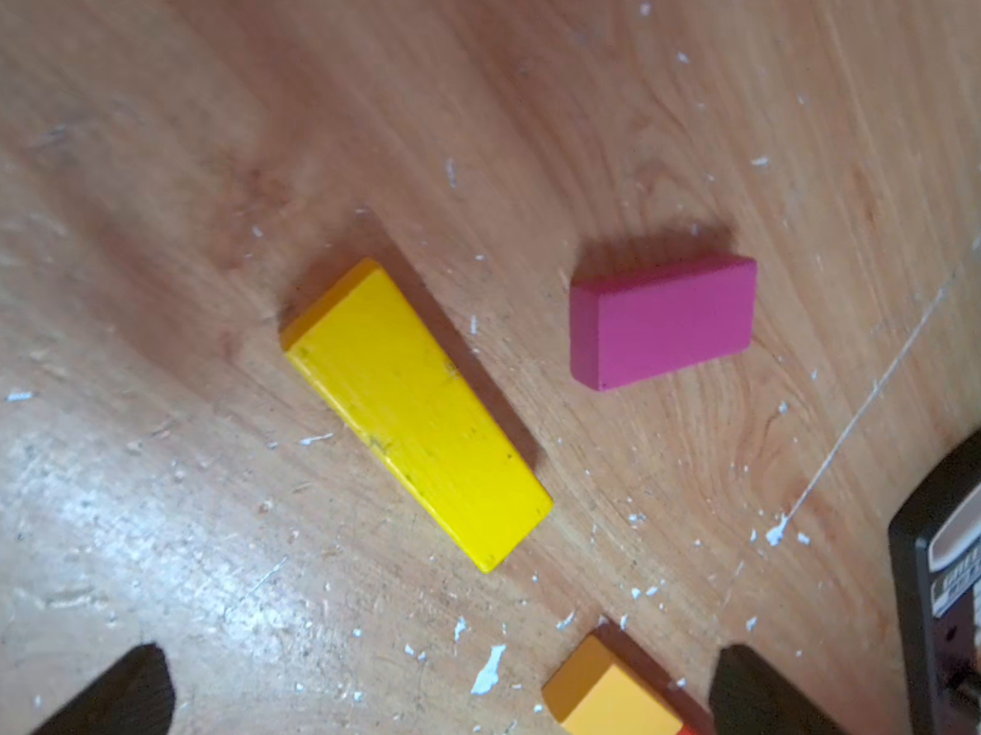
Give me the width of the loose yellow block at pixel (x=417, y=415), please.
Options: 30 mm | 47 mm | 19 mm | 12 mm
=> 30 mm
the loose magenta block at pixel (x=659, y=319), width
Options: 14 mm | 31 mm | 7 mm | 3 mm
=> 31 mm
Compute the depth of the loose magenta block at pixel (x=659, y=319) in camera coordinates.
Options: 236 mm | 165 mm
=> 165 mm
